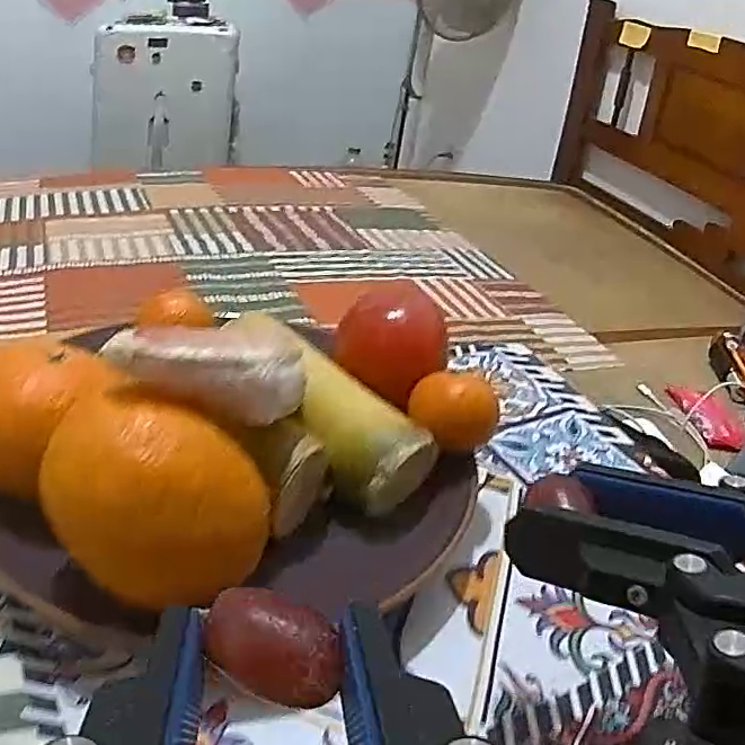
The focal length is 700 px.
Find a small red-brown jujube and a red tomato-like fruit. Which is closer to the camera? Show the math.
Small red-brown jujube: at (273, 652), depth: about 11.3 cm
Red tomato-like fruit: at (390, 342), depth: about 26.1 cm
Depths: 11.3 < 26.1
Closer: small red-brown jujube
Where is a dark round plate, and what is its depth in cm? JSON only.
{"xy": [387, 561], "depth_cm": 22.0}
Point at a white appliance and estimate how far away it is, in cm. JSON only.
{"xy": [167, 87], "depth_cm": 154.9}
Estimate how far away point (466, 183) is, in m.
1.450
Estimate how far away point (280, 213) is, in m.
1.099
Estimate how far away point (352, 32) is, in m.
1.931
